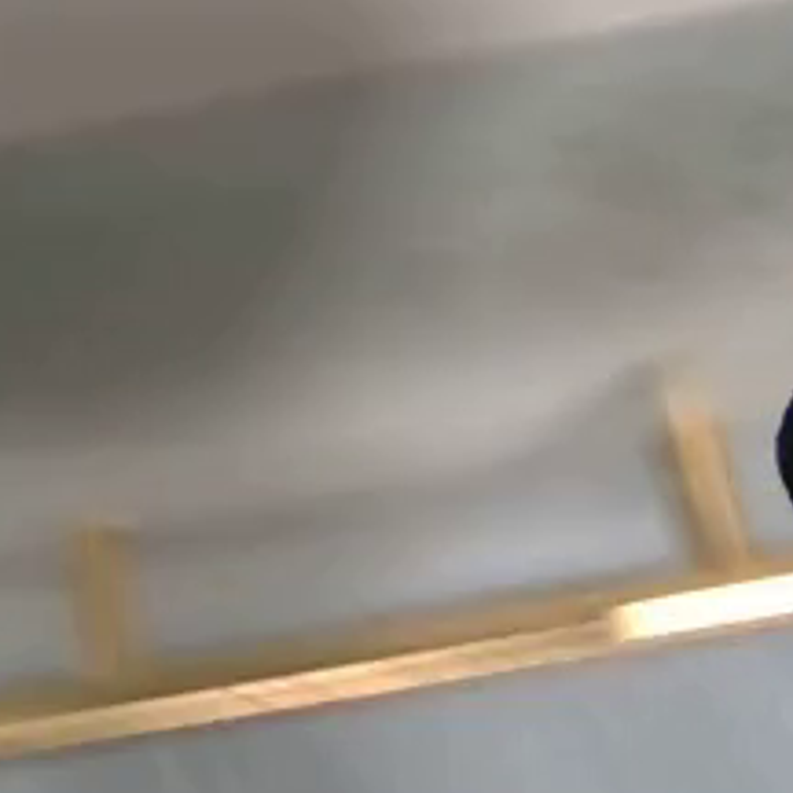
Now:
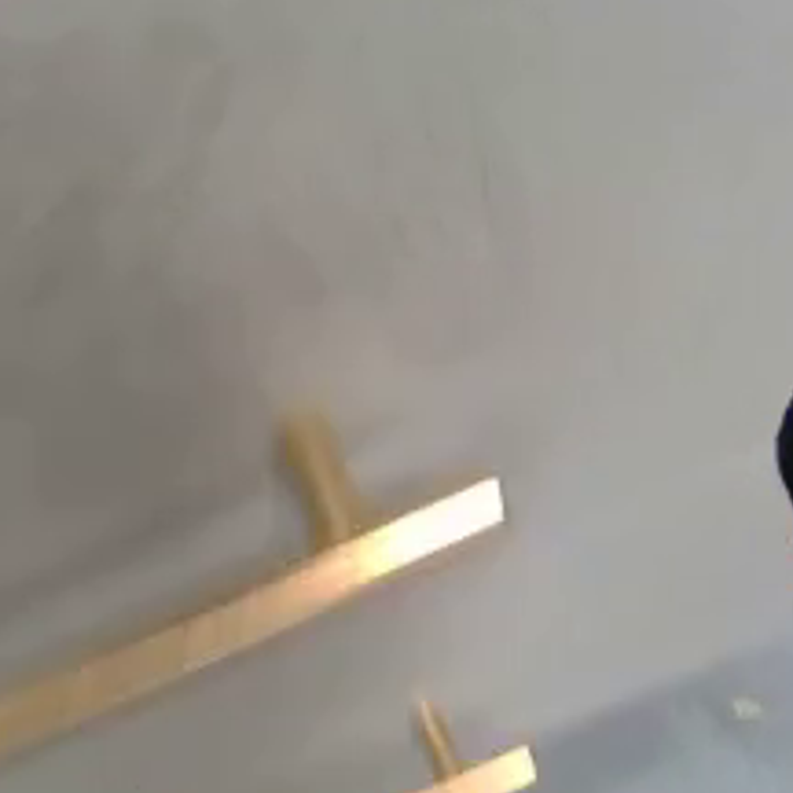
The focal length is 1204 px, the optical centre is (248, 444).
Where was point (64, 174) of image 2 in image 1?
out of view
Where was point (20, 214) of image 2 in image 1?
out of view
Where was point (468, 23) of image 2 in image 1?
out of view
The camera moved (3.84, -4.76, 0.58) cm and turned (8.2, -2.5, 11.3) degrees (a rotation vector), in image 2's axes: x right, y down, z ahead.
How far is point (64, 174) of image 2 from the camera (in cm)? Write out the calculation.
Match in image 1: out of view, so can't triangulate
Depth ~ 17.5 cm
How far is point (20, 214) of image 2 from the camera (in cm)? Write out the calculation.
Match in image 1: out of view, so can't triangulate
Depth ~ 17.7 cm
